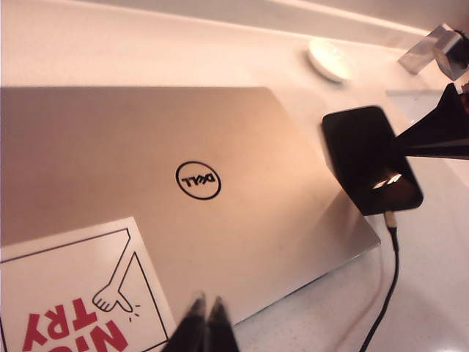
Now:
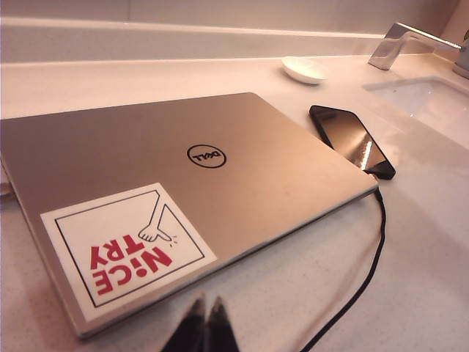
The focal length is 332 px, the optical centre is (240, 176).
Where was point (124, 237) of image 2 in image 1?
[74, 302]
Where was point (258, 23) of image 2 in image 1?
out of view
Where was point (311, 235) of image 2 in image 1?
[295, 298]
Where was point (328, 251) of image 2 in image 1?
[309, 324]
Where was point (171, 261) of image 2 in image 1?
[126, 344]
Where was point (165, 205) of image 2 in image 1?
[134, 254]
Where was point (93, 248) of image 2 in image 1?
[32, 316]
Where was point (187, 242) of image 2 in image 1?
[152, 315]
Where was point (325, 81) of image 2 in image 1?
[349, 81]
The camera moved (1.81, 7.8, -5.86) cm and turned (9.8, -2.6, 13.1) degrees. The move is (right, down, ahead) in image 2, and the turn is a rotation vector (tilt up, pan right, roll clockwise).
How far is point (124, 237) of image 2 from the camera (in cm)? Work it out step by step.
Match in image 1: (74, 302)
Lens distortion: small
Without the rotation = (74, 302) rotated by (-9.8, 2.6, -13.1) degrees = (119, 405)
Disparity in y = 405 - 237 = 168 px
Pixels from centre = 405 - 176 = 229 px
Depth = (focal length * move down - pixels from centre * move ahead) / disparity = (332 * 7.8 - 229 * (-5.86)) / 168 = (2589.6 - (-1341.94)) / 168 = 3931.54 / 168 = 23.4 cm
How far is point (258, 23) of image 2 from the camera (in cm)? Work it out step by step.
Match in image 1: out of view, so can't triangulate
Estimated depth ≈ 65.8 cm
